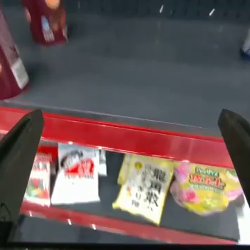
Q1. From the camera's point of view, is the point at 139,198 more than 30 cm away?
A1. Yep

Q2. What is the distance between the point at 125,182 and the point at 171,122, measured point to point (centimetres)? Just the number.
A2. 41.7

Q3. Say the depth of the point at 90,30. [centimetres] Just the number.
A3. 44.9

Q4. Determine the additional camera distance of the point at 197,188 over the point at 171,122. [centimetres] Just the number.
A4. 29.3

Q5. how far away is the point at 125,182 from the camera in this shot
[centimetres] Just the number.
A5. 66.7

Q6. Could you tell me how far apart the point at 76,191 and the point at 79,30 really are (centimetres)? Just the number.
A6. 43.1

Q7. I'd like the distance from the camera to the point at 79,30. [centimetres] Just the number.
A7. 44.7

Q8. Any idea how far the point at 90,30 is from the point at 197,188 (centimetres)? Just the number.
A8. 44.6

